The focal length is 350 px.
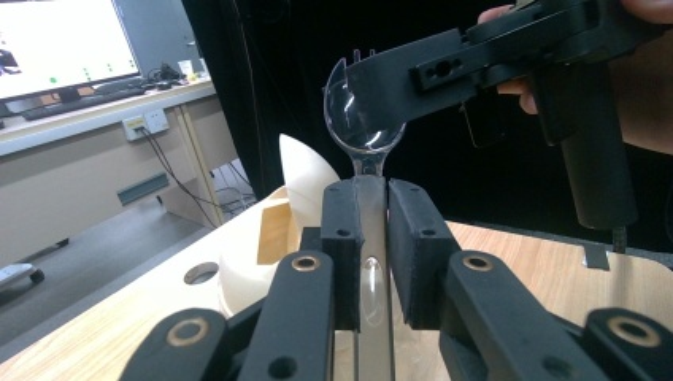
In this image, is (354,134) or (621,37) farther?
(621,37)

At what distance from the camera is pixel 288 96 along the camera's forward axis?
147.0cm

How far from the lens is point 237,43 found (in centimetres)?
133.3

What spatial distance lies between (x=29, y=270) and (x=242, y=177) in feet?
3.322

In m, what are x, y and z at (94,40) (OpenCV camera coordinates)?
(-1.042, -0.647, 1.469)

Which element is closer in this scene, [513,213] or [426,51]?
[426,51]

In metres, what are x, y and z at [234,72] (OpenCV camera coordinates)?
(-0.411, -0.475, 1.375)

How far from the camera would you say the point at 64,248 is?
1.801 m

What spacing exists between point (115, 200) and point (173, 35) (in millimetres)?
3031

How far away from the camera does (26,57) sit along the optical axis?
131.9 centimetres

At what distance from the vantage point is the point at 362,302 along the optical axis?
0.286ft

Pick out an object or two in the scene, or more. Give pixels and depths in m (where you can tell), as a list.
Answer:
- clear plastic spoon (356,121)
- cup (302,183): 0.192 m

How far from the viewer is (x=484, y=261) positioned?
0.070m

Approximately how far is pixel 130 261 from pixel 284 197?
5.443ft

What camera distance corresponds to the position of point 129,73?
1.591 m

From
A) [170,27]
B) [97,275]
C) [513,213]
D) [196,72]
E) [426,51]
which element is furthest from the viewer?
[170,27]

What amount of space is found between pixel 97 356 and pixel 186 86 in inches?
53.41

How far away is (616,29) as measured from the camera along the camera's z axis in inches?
4.73
